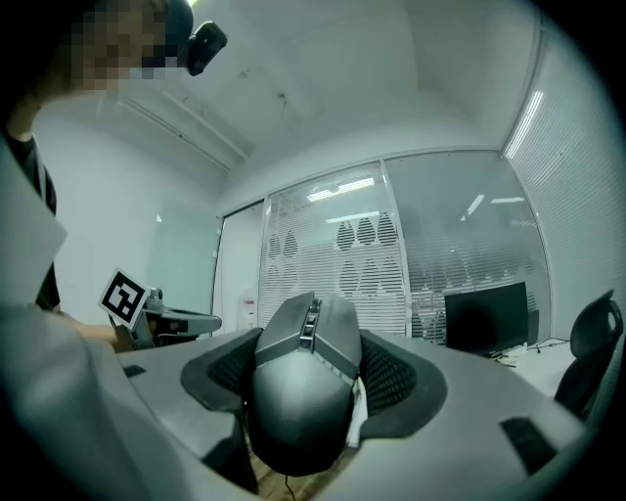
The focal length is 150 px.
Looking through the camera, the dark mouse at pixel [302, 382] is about 7 centimetres away.
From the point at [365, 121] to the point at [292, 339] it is 197 centimetres.
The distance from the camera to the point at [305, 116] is 157 centimetres.
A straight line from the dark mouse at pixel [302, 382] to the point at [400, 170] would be 141 centimetres long.
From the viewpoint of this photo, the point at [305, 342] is 8 centimetres away.
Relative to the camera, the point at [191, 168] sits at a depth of 153 centimetres.
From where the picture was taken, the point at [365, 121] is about 124 centimetres away.
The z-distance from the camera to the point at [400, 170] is 101 centimetres.
